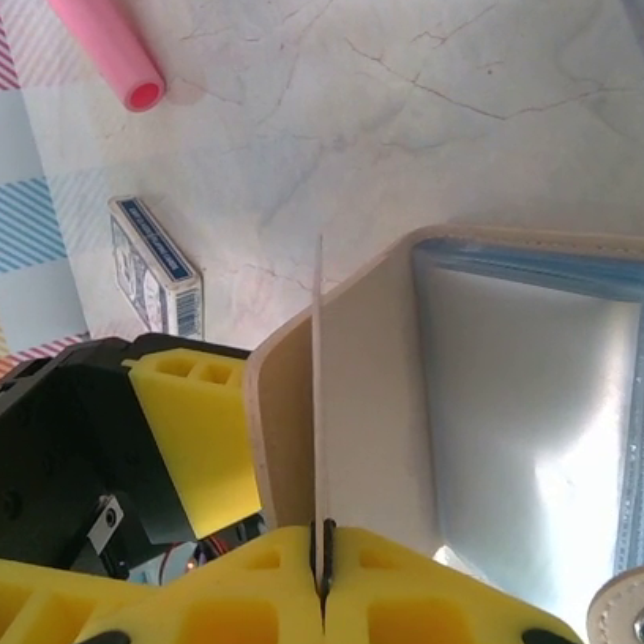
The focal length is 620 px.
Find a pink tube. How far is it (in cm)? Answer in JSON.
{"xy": [92, 29], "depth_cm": 28.6}
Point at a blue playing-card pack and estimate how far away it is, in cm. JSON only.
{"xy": [157, 264], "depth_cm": 33.0}
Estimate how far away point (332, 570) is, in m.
0.07
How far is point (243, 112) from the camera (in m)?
0.24
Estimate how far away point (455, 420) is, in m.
0.18
